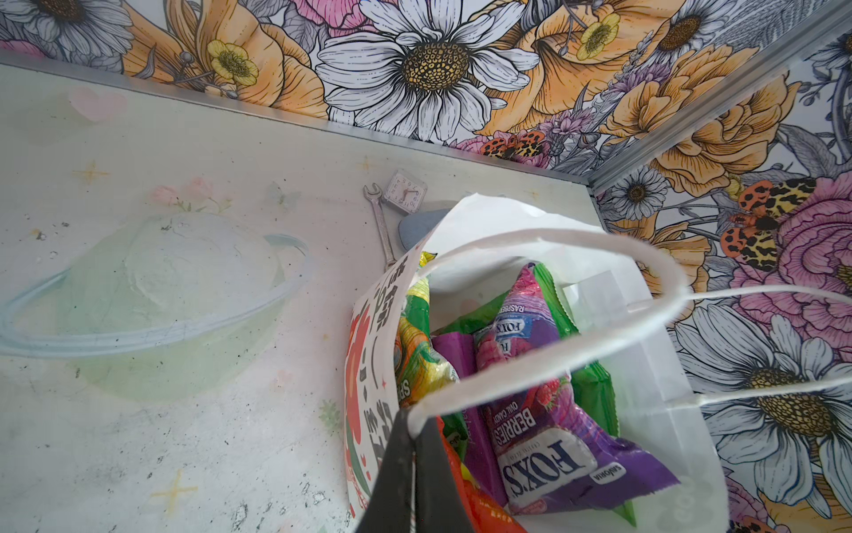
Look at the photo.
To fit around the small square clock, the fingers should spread 6 cm.
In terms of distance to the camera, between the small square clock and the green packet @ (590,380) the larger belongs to the small square clock.
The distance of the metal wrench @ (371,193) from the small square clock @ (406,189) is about 6 cm.
